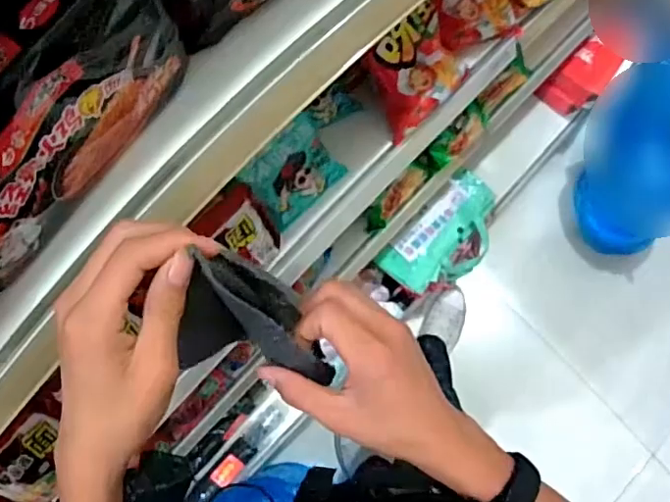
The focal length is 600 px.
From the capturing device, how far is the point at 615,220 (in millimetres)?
1222

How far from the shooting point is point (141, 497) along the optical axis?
1.108 feet

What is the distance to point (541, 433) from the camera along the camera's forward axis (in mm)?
1275

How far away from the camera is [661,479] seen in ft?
3.839

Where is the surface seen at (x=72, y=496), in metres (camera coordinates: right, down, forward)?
(-0.145, 0.133, 0.290)

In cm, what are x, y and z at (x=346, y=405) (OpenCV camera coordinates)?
(0.8, 9.5, 36.3)

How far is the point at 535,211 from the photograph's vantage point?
1.395 m

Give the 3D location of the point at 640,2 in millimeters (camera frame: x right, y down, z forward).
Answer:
(752, -630, 1258)

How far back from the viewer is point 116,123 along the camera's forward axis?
347 millimetres

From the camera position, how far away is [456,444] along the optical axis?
36.5 cm

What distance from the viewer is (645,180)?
1145mm

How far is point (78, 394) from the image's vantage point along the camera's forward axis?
272 millimetres

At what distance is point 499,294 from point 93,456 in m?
1.251

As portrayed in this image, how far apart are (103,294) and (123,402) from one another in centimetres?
5.5
